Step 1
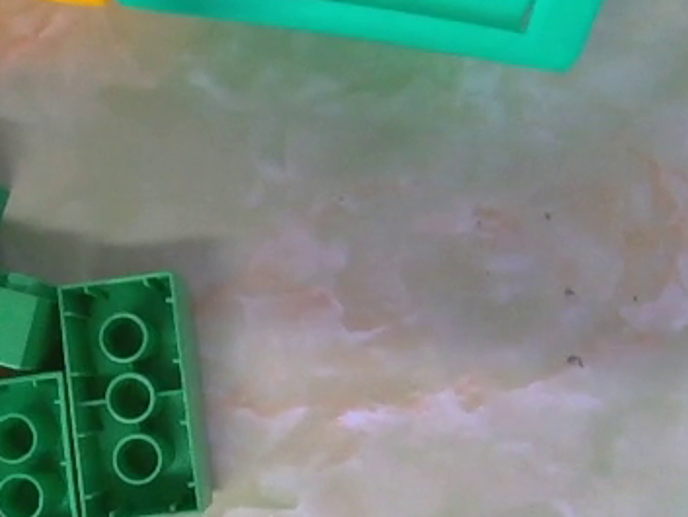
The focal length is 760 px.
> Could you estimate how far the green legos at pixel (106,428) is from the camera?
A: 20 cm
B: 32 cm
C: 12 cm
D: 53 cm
A
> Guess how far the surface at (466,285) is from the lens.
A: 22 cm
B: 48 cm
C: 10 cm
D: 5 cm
A
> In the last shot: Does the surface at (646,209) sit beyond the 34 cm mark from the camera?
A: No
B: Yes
A
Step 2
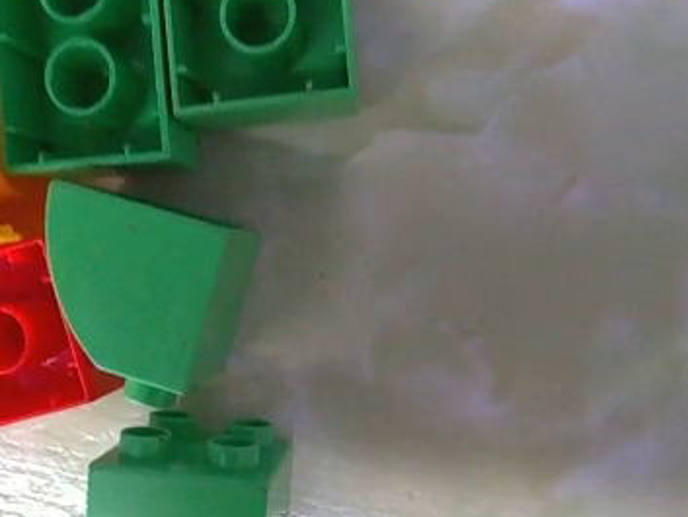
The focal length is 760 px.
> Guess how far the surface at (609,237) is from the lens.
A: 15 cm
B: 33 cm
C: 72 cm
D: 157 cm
A
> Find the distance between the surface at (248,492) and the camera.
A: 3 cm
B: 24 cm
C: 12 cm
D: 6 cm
C
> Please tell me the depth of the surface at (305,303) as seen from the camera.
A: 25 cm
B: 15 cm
B
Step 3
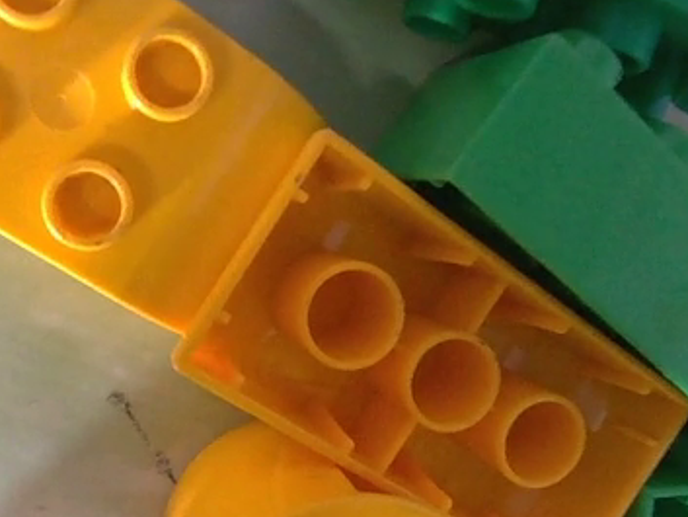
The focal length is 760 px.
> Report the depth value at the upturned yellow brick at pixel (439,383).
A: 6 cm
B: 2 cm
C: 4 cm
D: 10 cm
D
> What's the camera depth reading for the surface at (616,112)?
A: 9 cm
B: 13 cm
A
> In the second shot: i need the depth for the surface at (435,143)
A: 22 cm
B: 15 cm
B
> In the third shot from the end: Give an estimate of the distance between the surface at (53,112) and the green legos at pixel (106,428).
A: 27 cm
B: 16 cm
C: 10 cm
C
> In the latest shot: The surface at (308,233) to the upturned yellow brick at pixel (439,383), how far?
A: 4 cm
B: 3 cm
B
